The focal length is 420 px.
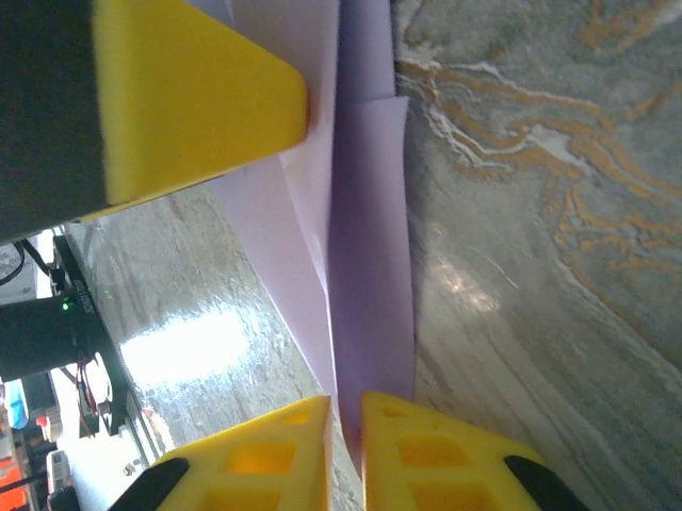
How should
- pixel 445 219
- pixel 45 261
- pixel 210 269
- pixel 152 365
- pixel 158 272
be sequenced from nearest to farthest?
1. pixel 445 219
2. pixel 210 269
3. pixel 158 272
4. pixel 152 365
5. pixel 45 261

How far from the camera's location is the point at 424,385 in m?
0.092

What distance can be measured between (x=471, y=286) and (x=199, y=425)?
0.561ft

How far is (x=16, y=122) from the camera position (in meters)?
0.060

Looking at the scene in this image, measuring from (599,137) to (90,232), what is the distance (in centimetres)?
35.0

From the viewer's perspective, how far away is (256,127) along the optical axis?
80mm

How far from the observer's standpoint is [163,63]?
0.211 feet

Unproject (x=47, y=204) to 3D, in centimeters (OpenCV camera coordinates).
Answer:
(-4.6, -0.8, 6.4)

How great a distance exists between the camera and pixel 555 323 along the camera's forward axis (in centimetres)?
6.9

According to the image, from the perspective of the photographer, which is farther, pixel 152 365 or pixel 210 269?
pixel 152 365

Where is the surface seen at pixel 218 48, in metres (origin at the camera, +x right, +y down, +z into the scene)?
(-0.021, -0.036, 0.071)

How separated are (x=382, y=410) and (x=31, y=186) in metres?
0.071

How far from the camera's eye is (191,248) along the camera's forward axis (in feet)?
0.579

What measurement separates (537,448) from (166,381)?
20.7 centimetres

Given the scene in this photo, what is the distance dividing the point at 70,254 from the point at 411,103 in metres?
0.409

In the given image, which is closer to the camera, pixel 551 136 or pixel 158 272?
pixel 551 136

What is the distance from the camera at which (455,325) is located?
83 mm

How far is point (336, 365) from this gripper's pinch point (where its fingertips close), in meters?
0.018

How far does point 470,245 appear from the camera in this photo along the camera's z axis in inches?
3.09

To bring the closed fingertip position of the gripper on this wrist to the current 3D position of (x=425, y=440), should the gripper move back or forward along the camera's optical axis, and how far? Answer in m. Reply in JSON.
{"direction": "back", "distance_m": 0.022}

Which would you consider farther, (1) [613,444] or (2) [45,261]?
(2) [45,261]

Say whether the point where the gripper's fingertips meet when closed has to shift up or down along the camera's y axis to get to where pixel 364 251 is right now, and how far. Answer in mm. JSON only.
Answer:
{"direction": "up", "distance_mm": 36}

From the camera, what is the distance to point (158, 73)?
0.064 meters

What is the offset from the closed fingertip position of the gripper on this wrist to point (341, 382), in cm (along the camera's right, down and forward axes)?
(-0.1, -0.2, 1.6)

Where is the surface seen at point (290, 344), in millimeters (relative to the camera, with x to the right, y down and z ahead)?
(-16, 28, 130)

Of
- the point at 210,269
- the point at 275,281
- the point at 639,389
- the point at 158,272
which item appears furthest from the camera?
the point at 158,272

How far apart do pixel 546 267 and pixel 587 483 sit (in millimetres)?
37
